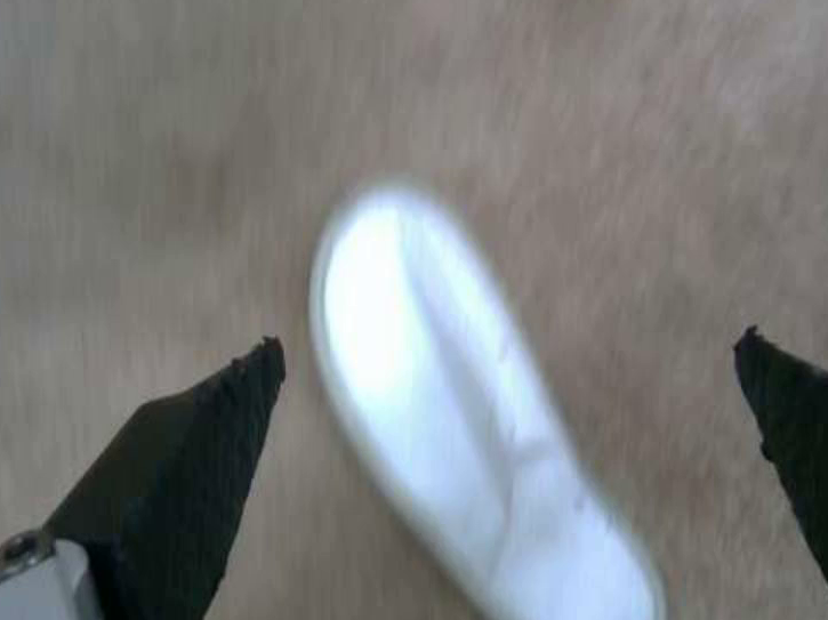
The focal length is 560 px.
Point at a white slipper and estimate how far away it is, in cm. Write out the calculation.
Location: (439, 392)
Edges: (394, 505), (557, 414)
Apparent span = √((557 - 394)² + (505 - 414)²) = 187 px
Real span ≈ 9.8 cm
Distance = focal length · real span / apparent span = 560 · 9.8 / 187 = 29.3 cm
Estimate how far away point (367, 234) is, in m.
0.297
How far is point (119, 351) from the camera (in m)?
0.279
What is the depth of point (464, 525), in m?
0.295
